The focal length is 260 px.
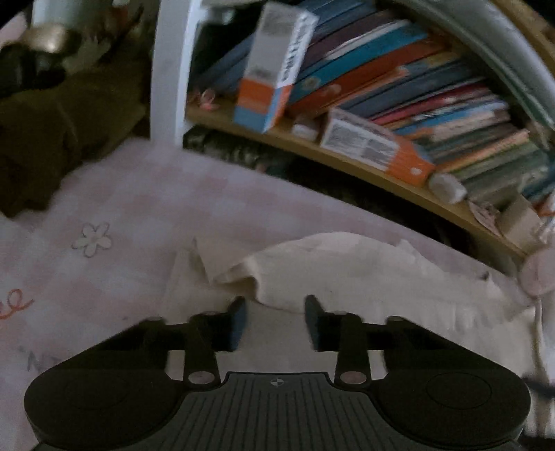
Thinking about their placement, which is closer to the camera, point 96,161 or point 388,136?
point 96,161

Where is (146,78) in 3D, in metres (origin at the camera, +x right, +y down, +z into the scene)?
(-0.149, -0.180, 0.222)

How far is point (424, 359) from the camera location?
0.198 feet

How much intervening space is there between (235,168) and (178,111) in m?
0.09

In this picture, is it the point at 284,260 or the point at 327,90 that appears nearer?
the point at 284,260

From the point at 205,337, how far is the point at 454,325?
0.24 meters

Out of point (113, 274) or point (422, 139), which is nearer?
point (113, 274)

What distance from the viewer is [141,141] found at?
0.27 meters

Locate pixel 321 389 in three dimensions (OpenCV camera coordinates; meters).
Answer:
(0.010, 0.037, 0.055)

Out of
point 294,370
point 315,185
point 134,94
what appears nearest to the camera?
point 294,370

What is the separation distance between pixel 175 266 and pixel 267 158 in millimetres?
219

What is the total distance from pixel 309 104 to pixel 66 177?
0.972 feet

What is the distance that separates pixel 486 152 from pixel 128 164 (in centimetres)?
47.2

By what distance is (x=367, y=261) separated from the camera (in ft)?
0.73

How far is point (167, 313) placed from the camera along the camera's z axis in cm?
15.7

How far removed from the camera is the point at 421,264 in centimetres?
23.9

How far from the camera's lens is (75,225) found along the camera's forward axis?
173 millimetres

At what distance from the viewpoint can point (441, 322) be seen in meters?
0.20

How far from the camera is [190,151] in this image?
0.904 feet

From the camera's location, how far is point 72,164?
19.8 cm

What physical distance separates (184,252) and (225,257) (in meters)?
0.03

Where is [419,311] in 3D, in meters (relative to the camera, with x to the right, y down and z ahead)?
(0.129, 0.066, 0.206)

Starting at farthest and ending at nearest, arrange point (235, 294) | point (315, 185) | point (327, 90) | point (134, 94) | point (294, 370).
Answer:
point (315, 185) > point (327, 90) > point (134, 94) > point (235, 294) > point (294, 370)
